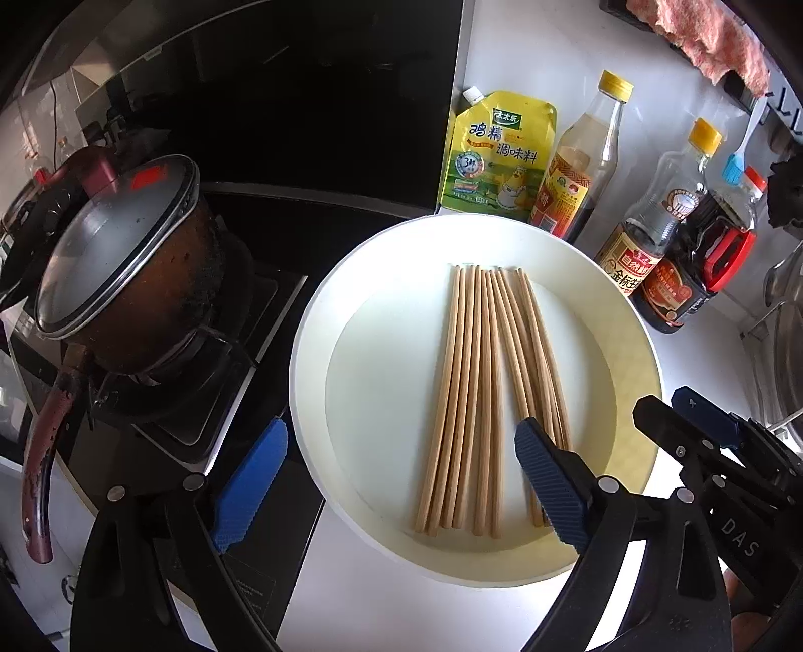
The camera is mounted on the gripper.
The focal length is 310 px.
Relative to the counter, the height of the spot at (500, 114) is 13.8 centimetres.
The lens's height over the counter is 25.3 centimetres.
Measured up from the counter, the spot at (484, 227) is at 7.2 centimetres.
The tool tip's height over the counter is 12.3 centimetres.
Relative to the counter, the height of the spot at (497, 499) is 3.0 centimetres.
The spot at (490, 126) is 12.1 centimetres above the counter.
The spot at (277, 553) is 0.0 centimetres above the counter.
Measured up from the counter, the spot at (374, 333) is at 2.7 centimetres.
